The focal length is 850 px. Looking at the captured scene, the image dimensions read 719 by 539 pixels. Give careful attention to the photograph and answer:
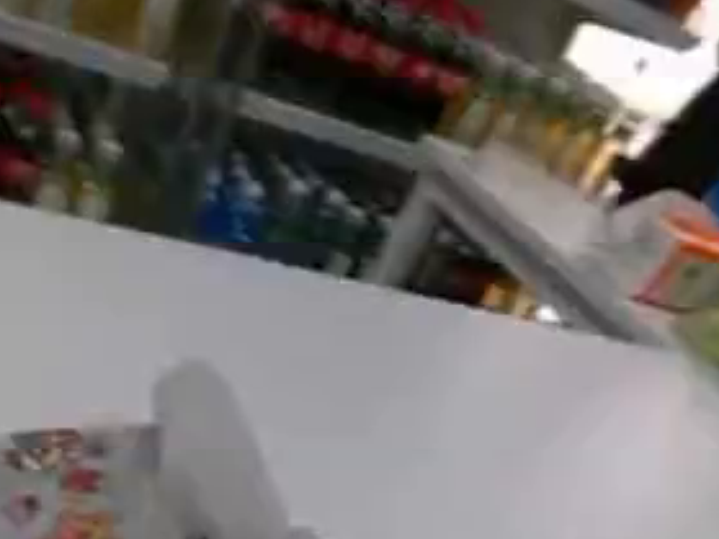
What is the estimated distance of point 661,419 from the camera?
2.438ft

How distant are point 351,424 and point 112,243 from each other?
19.3 centimetres

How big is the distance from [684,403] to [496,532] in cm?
41.8

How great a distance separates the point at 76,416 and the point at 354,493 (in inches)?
5.68

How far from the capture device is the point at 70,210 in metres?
1.34

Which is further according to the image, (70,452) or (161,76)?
(161,76)

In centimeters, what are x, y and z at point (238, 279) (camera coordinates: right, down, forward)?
(-8.3, 0.7, 57.6)

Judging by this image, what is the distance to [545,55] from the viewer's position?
2.05 m

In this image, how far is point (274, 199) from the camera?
151.1cm

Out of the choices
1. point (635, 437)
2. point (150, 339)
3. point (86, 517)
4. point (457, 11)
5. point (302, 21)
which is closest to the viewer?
point (86, 517)

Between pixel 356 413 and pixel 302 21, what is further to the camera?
pixel 302 21

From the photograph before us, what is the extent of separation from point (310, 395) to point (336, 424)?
2.4 centimetres

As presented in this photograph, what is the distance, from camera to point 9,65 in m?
1.31

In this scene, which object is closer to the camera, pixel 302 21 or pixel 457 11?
pixel 302 21

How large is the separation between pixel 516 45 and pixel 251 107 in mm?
836

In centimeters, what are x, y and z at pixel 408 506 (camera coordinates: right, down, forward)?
(2.4, 12.2, 43.7)

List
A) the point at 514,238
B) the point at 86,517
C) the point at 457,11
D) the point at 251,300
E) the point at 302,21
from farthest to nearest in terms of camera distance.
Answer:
the point at 457,11
the point at 302,21
the point at 514,238
the point at 251,300
the point at 86,517

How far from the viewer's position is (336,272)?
5.335 feet

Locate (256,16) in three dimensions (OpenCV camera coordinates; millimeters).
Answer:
(-147, -346, 1204)

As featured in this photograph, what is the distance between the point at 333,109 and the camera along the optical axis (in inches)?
58.43

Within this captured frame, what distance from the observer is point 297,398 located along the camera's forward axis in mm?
476

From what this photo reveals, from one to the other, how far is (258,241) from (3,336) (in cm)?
113.7

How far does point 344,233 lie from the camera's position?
159.8 centimetres
